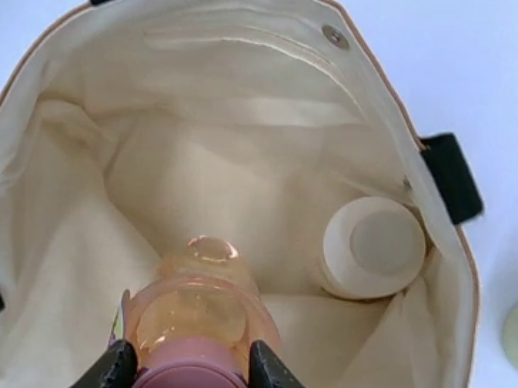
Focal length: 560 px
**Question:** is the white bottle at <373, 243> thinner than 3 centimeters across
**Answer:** No

